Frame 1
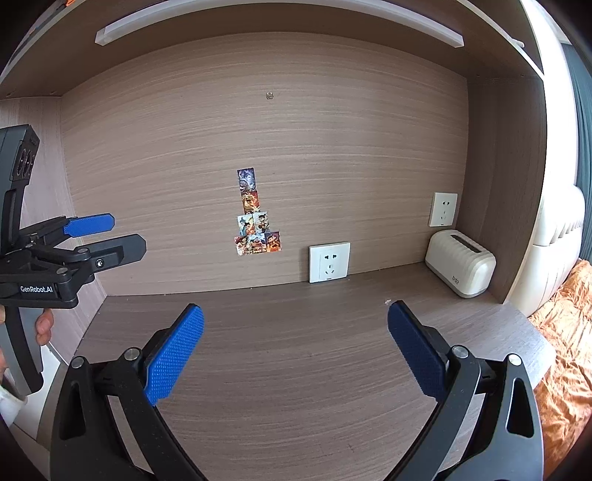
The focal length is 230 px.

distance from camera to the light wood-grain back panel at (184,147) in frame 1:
0.32 metres
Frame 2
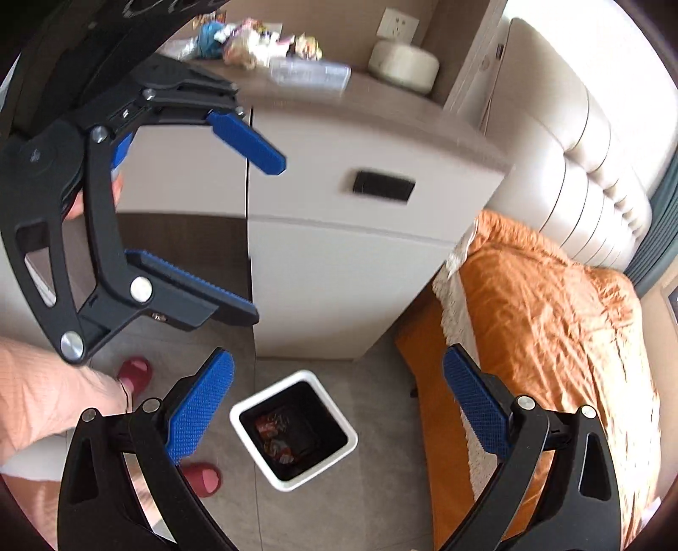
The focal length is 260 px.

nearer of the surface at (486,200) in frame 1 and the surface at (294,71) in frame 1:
the surface at (294,71) in frame 1
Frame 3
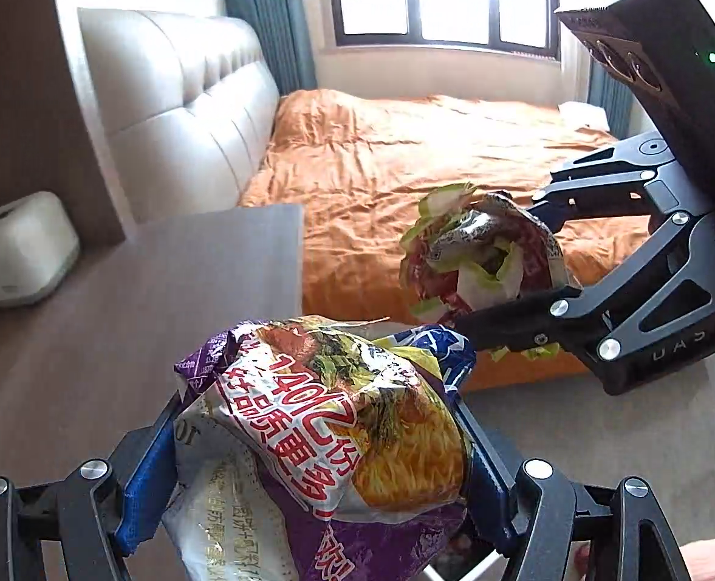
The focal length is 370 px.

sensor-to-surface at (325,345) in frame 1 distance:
0.33 metres
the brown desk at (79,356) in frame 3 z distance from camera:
0.23 metres
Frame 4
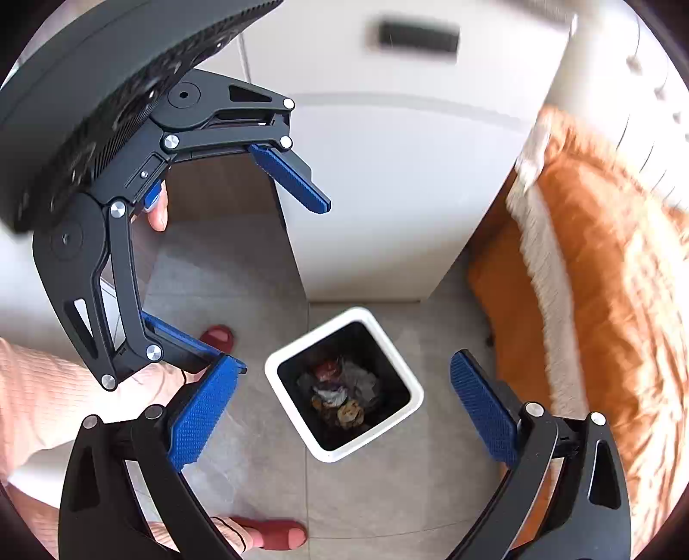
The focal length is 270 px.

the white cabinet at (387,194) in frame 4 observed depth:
0.35 metres
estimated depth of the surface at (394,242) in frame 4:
0.46 metres
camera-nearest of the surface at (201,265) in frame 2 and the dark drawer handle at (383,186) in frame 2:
the dark drawer handle at (383,186) in frame 2
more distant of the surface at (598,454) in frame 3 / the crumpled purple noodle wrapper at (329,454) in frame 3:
the surface at (598,454) in frame 3
